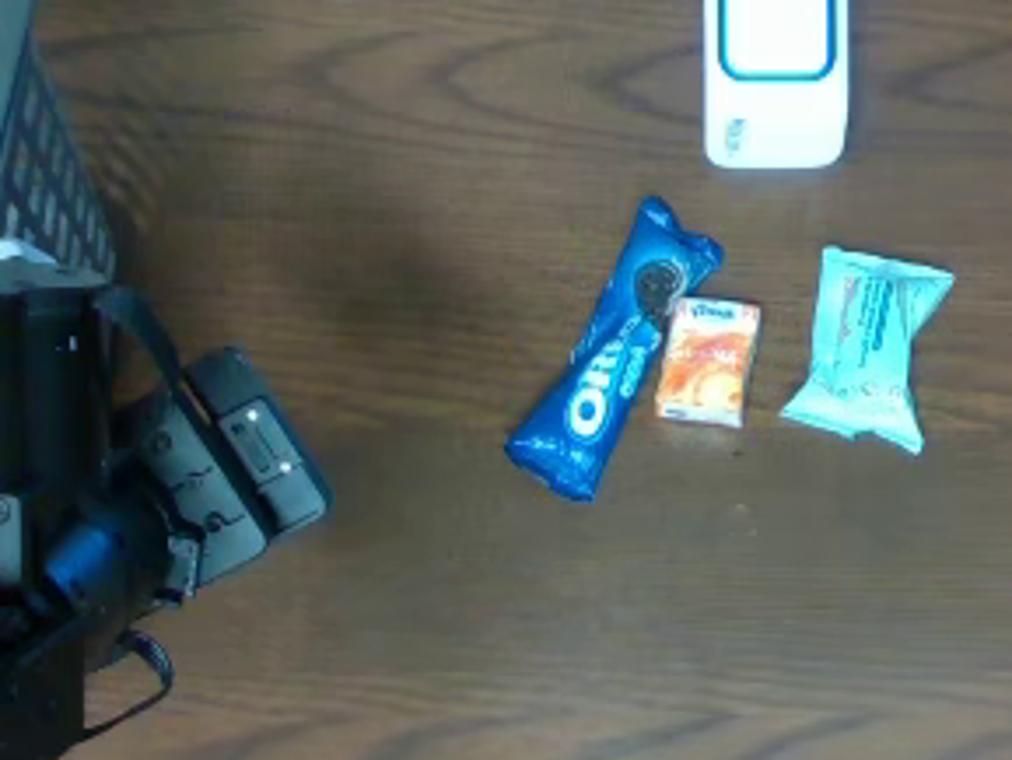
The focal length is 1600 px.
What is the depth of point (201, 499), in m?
0.536
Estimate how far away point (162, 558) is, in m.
0.522
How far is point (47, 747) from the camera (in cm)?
40.6
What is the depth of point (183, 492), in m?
0.535
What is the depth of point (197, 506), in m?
0.537
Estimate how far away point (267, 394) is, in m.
0.554
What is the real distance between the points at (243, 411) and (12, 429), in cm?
13.5
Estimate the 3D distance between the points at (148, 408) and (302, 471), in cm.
5.6
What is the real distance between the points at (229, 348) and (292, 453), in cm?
4.2
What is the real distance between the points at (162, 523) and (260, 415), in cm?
5.2
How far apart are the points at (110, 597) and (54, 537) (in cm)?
2.6
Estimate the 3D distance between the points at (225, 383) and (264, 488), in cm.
3.8
